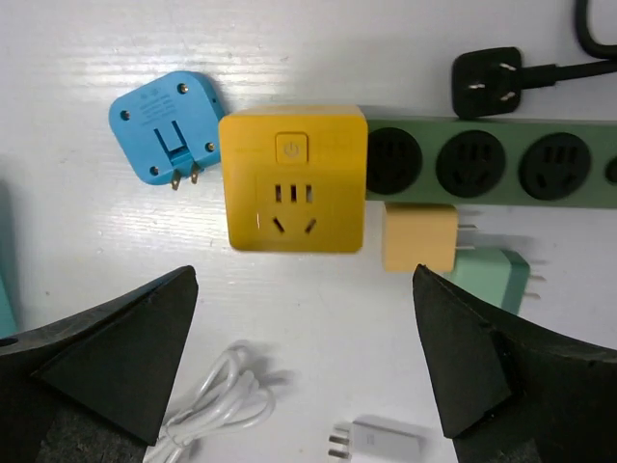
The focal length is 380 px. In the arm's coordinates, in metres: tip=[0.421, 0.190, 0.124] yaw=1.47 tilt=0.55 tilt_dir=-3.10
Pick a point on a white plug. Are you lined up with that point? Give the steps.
White plug: at (362, 443)
Spot straight below the gripper: (308, 258)
Error right in the image ~ 0.031 m
Error up in the image ~ -0.189 m
Image right, in the arm's axes = (cos(yaw), sin(yaw)) = (cos(1.47), sin(1.47)) = (0.101, 0.995)
Image up, in the arm's axes = (-sin(yaw), cos(yaw)) = (-0.995, 0.101)
Move = error right * image right + error up * image up = 0.031 * (0.101, 0.995) + (-0.189) * (-0.995, 0.101) = (0.191, 0.012) m
New position = tip + move = (0.421, 0.190) + (0.191, 0.012) = (0.612, 0.202) m
Length of the move = sqrt(0.191**2 + 0.012**2) = 0.191 m
Lined up (within 0.02 m)? 0.191 >= 0.02, so no
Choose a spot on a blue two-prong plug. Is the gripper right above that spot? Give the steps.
Blue two-prong plug: at (164, 122)
Spot straight below the gripper: (308, 258)
Error right in the image ~ -0.094 m
Error up in the image ~ 0.054 m
Image right, in the arm's axes = (cos(yaw), sin(yaw)) = (cos(1.47), sin(1.47)) = (0.101, 0.995)
Image up, in the arm's axes = (-sin(yaw), cos(yaw)) = (-0.995, 0.101)
Move = error right * image right + error up * image up = -0.094 * (0.101, 0.995) + 0.054 * (-0.995, 0.101) = (-0.063, -0.088) m
New position = tip + move = (0.421, 0.190) + (-0.063, -0.088) = (0.358, 0.102) m
Length of the move = sqrt((-0.063)**2 + (-0.088)**2) = 0.108 m
Lined up (within 0.02 m)? 0.108 >= 0.02, so no
